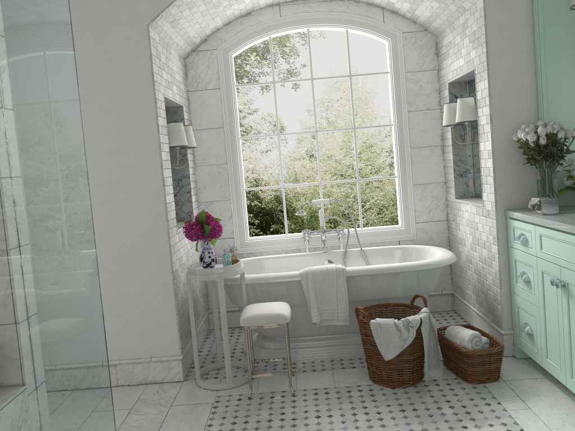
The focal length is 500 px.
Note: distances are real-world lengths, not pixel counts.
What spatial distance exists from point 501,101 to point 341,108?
6371 millimetres

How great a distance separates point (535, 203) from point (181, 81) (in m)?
3.19

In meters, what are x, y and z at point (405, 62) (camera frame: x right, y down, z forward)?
(1.16, -1.31, 4.90)

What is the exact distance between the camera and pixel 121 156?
3791 millimetres

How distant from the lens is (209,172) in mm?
5000

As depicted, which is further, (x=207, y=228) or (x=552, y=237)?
(x=207, y=228)

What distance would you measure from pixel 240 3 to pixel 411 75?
1.78 m

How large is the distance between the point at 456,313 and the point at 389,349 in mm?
1865

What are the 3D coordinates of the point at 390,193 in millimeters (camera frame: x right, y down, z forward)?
(2088, -14, 10083)

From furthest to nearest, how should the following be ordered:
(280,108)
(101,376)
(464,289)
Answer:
(280,108) → (464,289) → (101,376)

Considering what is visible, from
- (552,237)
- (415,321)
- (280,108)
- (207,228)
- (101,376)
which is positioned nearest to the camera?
(101,376)

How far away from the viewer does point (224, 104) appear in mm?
4951

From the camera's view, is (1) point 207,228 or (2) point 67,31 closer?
(2) point 67,31

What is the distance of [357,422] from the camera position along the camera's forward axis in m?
3.08

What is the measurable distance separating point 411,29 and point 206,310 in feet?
11.3

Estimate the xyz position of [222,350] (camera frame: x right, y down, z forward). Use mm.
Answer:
(-591, 1409, 4493)

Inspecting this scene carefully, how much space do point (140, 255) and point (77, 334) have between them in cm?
153

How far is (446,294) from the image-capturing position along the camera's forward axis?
5.05 metres

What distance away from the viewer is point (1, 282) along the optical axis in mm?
1782

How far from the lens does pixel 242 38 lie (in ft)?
16.1

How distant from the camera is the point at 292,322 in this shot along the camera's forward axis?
412 centimetres

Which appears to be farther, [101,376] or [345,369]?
[345,369]

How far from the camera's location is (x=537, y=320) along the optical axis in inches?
134
